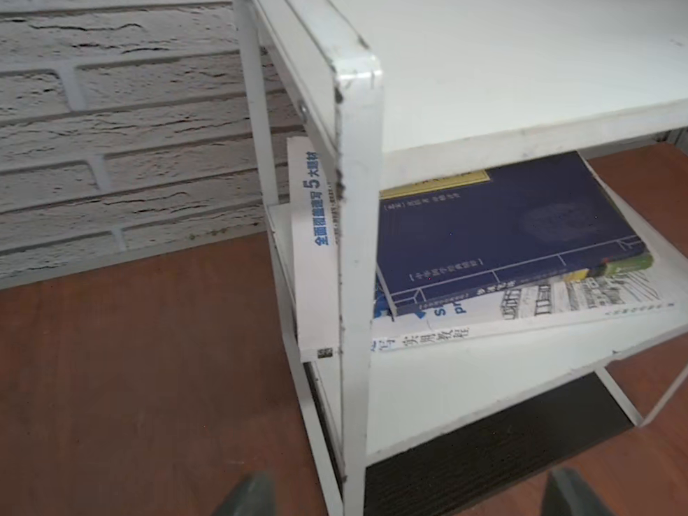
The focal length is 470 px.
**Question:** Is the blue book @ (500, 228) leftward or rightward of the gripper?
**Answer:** Right.

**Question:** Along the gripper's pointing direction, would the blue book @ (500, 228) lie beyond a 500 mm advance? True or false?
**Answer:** False.

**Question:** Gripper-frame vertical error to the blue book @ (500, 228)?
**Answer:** Down: 6.3 cm.

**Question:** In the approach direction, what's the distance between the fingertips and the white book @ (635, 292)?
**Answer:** 20.2 cm.

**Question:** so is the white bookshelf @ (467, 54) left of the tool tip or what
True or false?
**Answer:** False.

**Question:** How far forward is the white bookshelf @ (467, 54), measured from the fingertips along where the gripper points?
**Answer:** 11.6 cm.

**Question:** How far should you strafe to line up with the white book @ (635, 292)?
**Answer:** Right: 15.1 cm.

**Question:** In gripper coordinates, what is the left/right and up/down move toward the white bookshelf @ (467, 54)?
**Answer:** Right: 2.0 cm, up: 6.0 cm.

